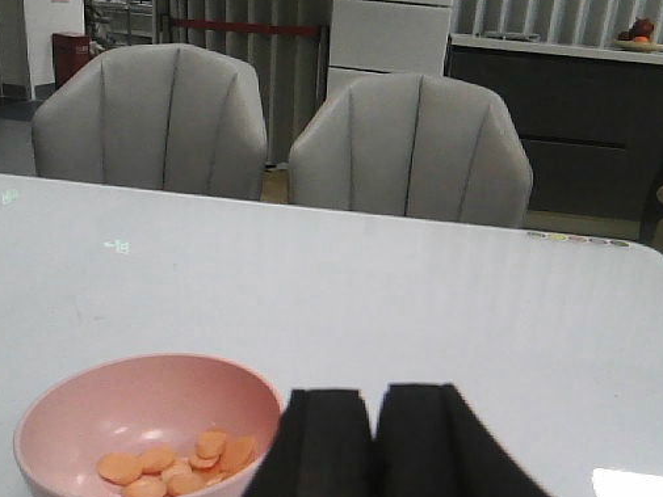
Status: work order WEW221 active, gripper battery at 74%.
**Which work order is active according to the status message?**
WEW221

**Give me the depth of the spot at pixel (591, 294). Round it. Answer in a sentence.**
The estimated depth of the spot at pixel (591, 294) from the camera is 70 centimetres.

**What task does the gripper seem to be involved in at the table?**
Handling food slices in a bowl

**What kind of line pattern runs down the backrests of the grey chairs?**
Vertical seams

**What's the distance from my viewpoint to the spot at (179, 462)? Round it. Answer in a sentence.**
The estimated depth of the spot at (179, 462) from the camera is 39 centimetres.

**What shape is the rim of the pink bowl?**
The rim of the bowl is round.

